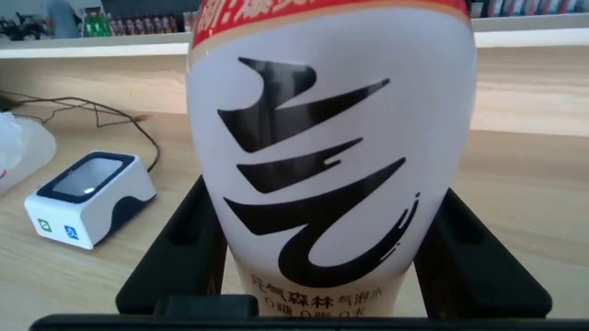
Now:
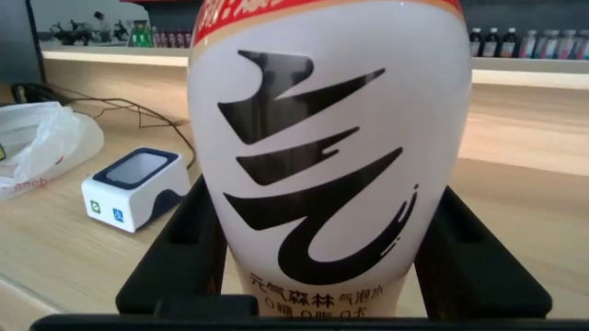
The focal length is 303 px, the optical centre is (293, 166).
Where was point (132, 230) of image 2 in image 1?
[89, 247]
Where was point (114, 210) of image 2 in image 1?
[66, 227]
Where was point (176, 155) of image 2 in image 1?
[132, 158]
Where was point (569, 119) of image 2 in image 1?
[542, 81]
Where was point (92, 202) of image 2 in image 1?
[40, 221]
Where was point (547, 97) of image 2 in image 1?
[519, 59]
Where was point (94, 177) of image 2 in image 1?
[38, 193]
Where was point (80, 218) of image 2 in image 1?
[30, 239]
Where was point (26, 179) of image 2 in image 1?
out of view
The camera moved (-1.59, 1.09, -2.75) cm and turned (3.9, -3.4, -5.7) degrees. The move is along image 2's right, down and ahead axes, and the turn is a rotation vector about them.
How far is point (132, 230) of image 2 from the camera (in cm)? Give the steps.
Same point in image 1: (89, 247)
Lens distortion: small
Without the rotation = (89, 247) rotated by (-3.9, 3.4, 5.7) degrees = (103, 246)
Parallax in x = 103 − 132 = -29 px
Pixels from centre = 103 − 293 = -190 px
Depth = (focal length × move right − pixels from centre × move ahead) ÷ parallax = (303 × (-1.59) − (-190) × (-2.75)) ÷ (-29) = (-481.77 − 522.5) ÷ (-29) = -1004.27 ÷ (-29) = 34.6 cm
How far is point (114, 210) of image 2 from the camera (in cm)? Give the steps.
Same point in image 1: (66, 227)
Lens distortion: small
Without the rotation = (66, 227) rotated by (-3.9, 3.4, 5.7) degrees = (84, 224)
Parallax in x = 84 − 114 = -30 px
Pixels from centre = 84 − 293 = -209 px
Depth = (focal length × move right − pixels from centre × move ahead) ÷ parallax = (303 × (-1.59) − (-209) × (-2.75)) ÷ (-30) = (-481.77 − 574.75) ÷ (-30) = -1056.52 ÷ (-30) = 35.2 cm
